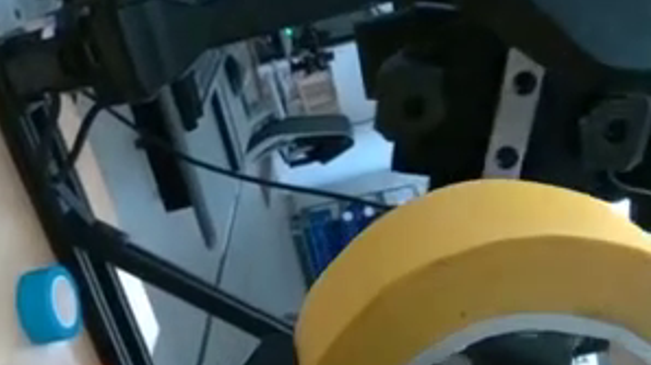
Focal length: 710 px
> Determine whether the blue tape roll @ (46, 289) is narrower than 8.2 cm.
yes
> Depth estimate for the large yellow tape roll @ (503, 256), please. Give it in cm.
around 8.0 cm
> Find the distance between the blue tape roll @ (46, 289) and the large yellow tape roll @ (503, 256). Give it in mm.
around 511 mm
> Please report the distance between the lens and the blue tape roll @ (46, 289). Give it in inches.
around 21.7 in
